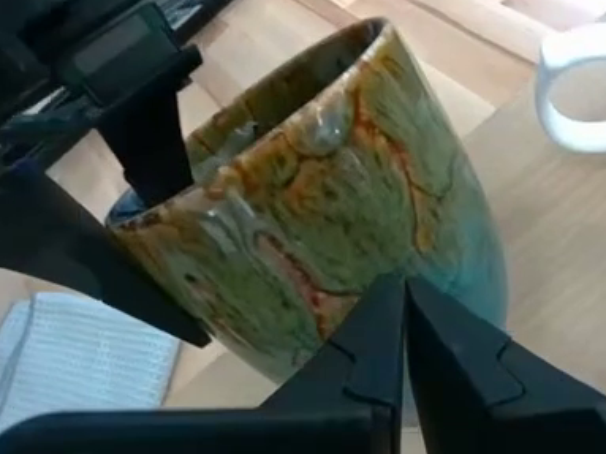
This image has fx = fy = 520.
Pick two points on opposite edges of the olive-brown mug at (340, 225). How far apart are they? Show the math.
True size: about 7.3 cm
Opposite edges: (191, 313), (466, 153)
Apparent size = sqrt((466 - 191)^2 + (313 - 153)^2) = 318 px
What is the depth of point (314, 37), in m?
0.554
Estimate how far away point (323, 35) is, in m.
0.549
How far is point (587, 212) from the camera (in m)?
0.219
